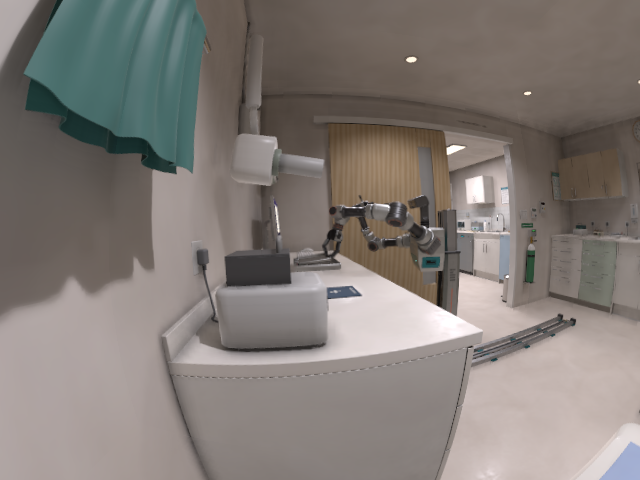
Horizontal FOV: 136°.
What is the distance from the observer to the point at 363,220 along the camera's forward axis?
2.186 m

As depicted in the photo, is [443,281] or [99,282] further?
[443,281]

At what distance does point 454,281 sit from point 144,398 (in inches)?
69.03

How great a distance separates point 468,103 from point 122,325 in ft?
10.705

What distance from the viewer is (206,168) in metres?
0.730

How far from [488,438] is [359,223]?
198.6cm

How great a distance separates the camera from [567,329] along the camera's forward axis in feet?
6.037

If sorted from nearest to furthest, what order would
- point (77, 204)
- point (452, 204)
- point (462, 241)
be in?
point (77, 204) → point (462, 241) → point (452, 204)

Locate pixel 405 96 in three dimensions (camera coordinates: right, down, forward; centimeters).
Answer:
(87.6, -147.0, 239.3)

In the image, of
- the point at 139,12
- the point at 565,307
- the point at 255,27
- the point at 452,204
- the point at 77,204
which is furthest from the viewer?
the point at 452,204

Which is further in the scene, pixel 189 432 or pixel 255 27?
pixel 255 27

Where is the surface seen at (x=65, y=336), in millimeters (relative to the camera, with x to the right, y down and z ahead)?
(-257, 98, 172)

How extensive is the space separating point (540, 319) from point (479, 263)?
2.476 meters

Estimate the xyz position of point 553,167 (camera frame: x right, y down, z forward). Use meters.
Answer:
(3.429, -1.065, 2.800)

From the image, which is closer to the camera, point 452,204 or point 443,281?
point 443,281

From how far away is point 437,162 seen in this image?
250.7 cm

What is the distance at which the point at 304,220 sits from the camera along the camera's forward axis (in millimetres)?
2425

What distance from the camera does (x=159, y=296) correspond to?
1.351 feet

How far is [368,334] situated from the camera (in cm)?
52.2

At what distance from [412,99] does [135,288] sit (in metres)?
2.906

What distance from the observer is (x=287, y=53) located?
65.12 inches

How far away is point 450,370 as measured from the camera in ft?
1.508

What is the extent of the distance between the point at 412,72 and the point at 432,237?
5.012 feet
